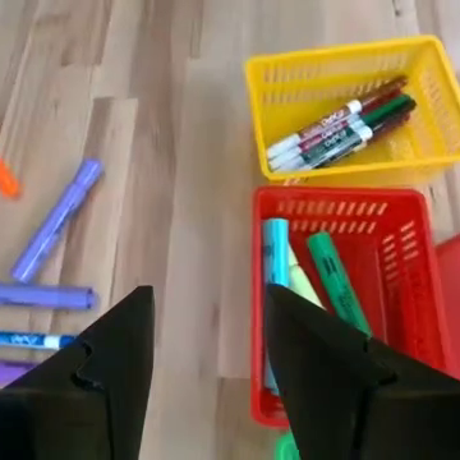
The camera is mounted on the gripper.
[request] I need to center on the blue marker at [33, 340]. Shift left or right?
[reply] left
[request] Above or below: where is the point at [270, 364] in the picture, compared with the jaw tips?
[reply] below
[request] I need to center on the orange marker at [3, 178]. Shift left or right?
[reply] left
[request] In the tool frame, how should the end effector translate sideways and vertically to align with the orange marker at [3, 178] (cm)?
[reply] left by 17 centimetres, then down by 3 centimetres
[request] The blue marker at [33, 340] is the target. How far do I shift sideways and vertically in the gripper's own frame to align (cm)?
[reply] left by 12 centimetres, then down by 13 centimetres
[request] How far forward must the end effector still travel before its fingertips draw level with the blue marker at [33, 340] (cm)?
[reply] about 17 centimetres
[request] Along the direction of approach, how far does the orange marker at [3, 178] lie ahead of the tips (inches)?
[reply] about 10 inches
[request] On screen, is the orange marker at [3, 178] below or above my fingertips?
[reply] above
